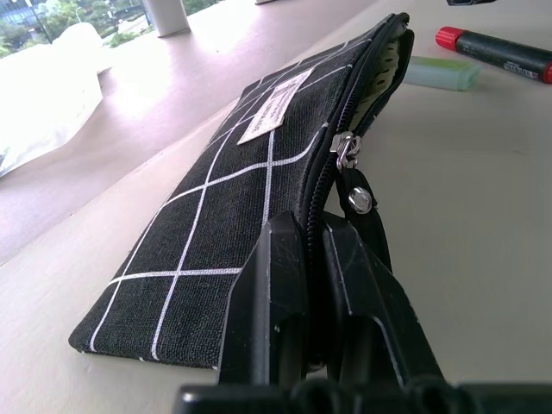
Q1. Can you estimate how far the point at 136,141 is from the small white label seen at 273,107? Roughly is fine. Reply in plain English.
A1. Straight-line distance, the small white label seen at 273,107 to the point at 136,141: 15 cm.

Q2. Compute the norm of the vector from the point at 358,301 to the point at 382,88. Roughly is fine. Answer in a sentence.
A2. The distance separating the point at 358,301 and the point at 382,88 is roughly 10 cm.

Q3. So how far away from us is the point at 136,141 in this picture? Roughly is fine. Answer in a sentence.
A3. Looking through the camera, the point at 136,141 is about 26 cm away.

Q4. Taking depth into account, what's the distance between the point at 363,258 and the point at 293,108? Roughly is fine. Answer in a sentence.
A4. The point at 363,258 and the point at 293,108 sit about 9 cm from each other.

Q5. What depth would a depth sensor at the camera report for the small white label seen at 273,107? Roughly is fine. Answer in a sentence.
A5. The range from the camera to the small white label seen at 273,107 is 16 cm.

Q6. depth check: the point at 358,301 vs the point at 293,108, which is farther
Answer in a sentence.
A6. Measured from the camera, the farther of the point at 358,301 and the point at 293,108 is the point at 293,108.

